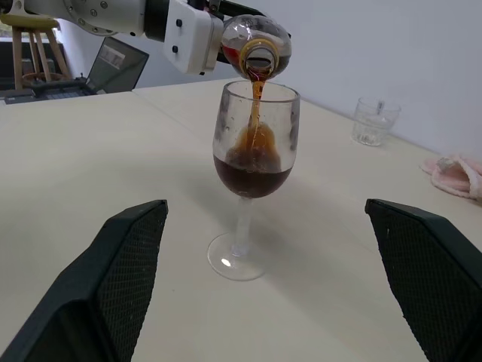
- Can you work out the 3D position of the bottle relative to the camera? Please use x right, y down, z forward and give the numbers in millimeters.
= (14, -108, 232)
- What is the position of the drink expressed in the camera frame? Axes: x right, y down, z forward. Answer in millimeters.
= (10, 2, 249)
